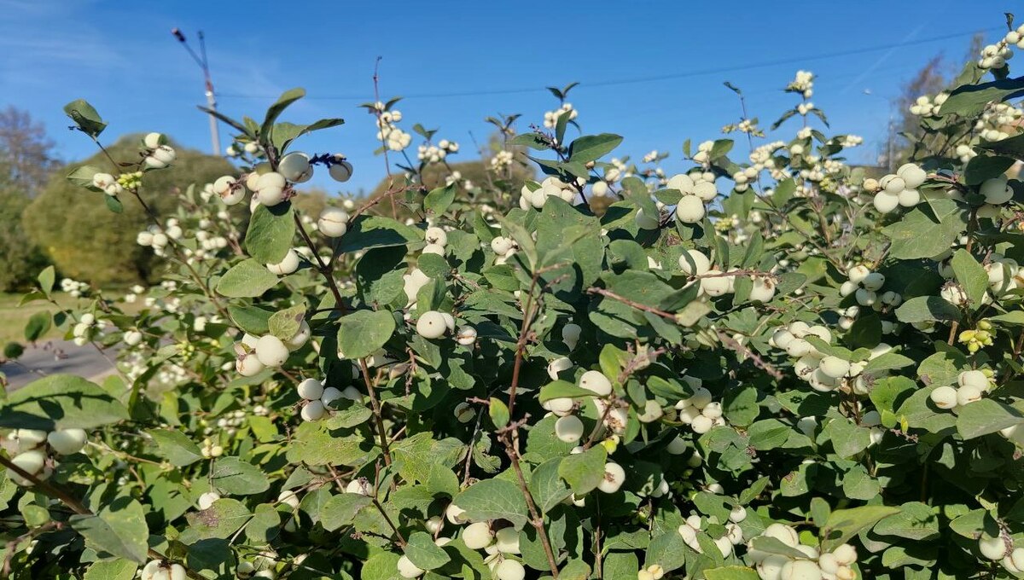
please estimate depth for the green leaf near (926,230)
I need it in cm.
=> Its depth is about 34.8 cm.
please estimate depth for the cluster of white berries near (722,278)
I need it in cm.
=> Its depth is about 30.4 cm.
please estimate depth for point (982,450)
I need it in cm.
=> Its depth is about 31.1 cm.
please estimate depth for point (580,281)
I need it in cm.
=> Its depth is about 28.4 cm.
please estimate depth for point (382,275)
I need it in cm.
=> Its depth is about 31.5 cm.
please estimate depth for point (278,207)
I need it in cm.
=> Its depth is about 27.0 cm.
